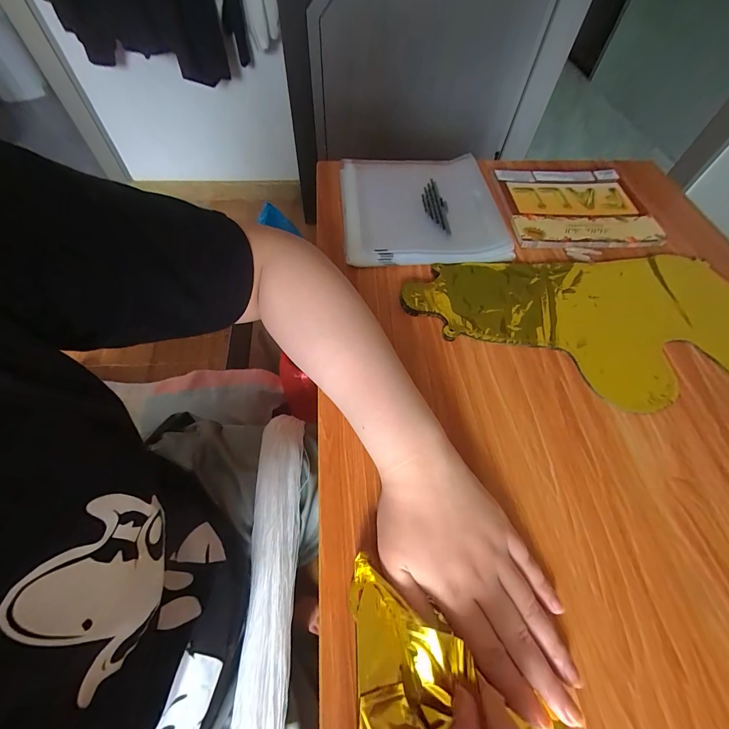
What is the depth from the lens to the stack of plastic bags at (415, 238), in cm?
44.4
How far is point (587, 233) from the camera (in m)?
0.429
